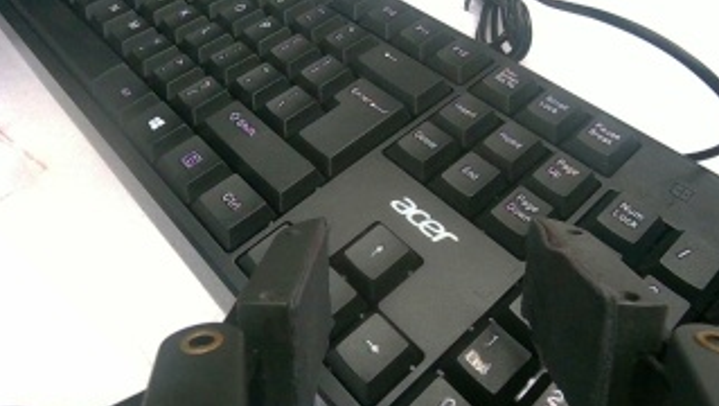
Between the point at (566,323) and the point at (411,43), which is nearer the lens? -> Looks like the point at (566,323).
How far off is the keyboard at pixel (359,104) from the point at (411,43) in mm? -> Roughly 38 mm.
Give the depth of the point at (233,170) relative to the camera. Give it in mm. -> It's about 164 mm away.
